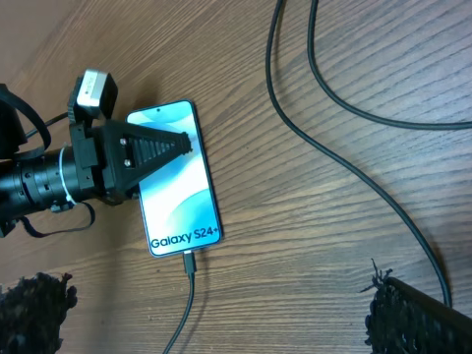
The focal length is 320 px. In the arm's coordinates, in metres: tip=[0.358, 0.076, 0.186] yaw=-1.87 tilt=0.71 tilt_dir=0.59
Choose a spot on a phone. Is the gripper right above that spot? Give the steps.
Phone: at (178, 201)
Going straight down, the gripper lands at: (358, 217)
Error right in the picture ≈ -0.181 m
Error up in the picture ≈ 0.006 m
Picture right, in the arm's axes = (cos(yaw), sin(yaw)) = (cos(-1.87), sin(-1.87)) = (-0.295, -0.956)
Picture up, in the arm's axes = (-sin(yaw), cos(yaw)) = (0.956, -0.295)
Move = error right × picture right + error up × picture up = -0.181 × (-0.295, -0.956) + 0.006 × (0.956, -0.295) = (0.059, 0.171) m
Goal = tip + move = (0.358, 0.076) + (0.059, 0.171) = (0.417, 0.247) m
Distance to move = √(0.059² + 0.171²) = 0.181 m
Lined up (within 0.02 m)? 0.181 ≥ 0.02, so no
